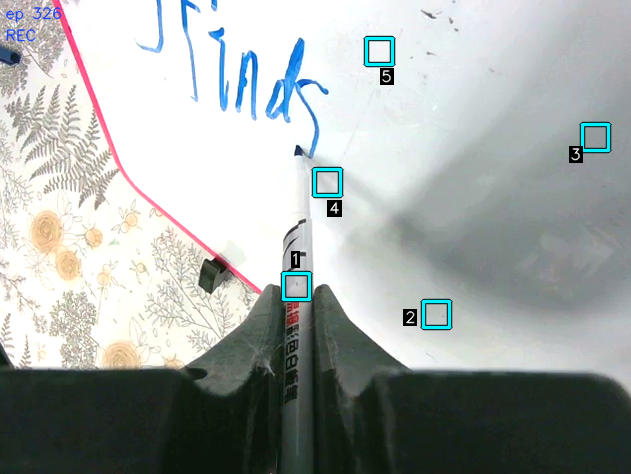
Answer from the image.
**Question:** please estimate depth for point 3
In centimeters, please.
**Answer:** ~9.6cm.

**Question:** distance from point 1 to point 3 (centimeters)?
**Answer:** ~8.1cm.

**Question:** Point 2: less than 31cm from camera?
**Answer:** Yes.

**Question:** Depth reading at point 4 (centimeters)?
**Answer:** ~16.9cm.

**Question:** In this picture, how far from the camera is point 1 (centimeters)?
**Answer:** ~12.4cm.

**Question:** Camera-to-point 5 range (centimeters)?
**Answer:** ~11.6cm.

